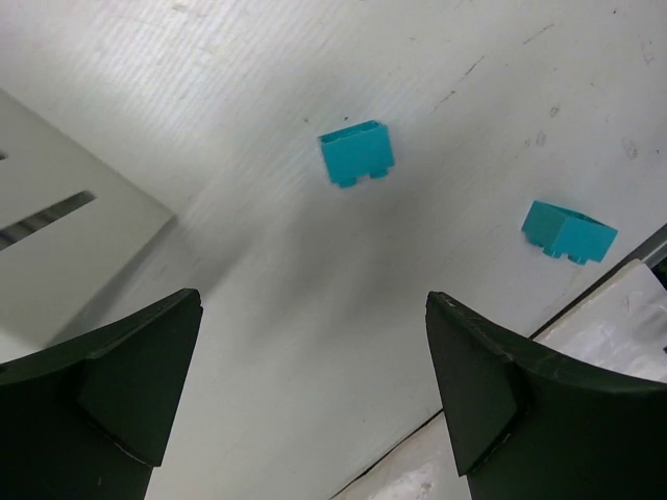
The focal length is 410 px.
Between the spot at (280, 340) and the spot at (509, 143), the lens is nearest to the spot at (509, 143).
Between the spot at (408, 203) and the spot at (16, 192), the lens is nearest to the spot at (16, 192).
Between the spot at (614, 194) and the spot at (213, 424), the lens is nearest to the spot at (614, 194).
